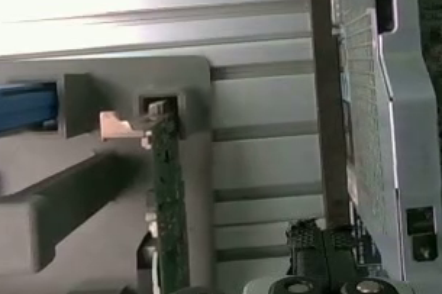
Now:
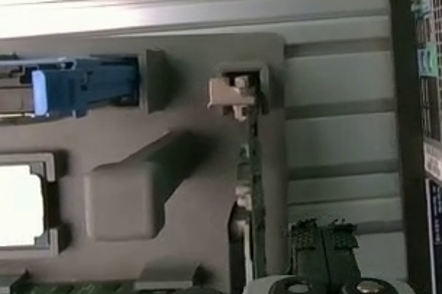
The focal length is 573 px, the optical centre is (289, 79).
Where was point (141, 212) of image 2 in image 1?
[25, 246]
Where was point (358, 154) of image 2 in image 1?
[285, 176]
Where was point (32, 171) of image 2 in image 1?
out of view
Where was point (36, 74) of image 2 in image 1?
out of view
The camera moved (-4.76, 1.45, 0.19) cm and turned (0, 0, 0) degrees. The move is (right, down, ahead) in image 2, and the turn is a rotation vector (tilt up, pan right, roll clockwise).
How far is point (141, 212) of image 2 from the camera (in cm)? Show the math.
Same point in image 1: (25, 246)
Lens distortion: small
Without the rotation = (25, 246) rotated by (0, 0, 0) degrees = (25, 246)
Parallax in x = 25 - 141 = -116 px
Pixels from centre = 25 - 289 = -264 px
Depth = (focal length * move right - pixels from centre * move ahead) / parallax = (573 * (-4.76) - (-264) * 0.19) / (-116) = (-2727.48 - (-50.16)) / (-116) = -2677.32 / (-116) = 23.1 cm
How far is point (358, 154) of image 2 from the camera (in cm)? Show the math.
Same point in image 1: (285, 176)
Lens distortion: small
Without the rotation = (285, 176) rotated by (0, 0, 0) degrees = (285, 176)
Parallax in x = 285 - 358 = -73 px
Pixels from centre = 285 - 289 = -4 px
Depth = (focal length * move right - pixels from centre * move ahead) / parallax = (573 * (-4.76) - (-4) * 0.19) / (-73) = (-2727.48 - (-0.76)) / (-73) = -2726.72 / (-73) = 37.4 cm
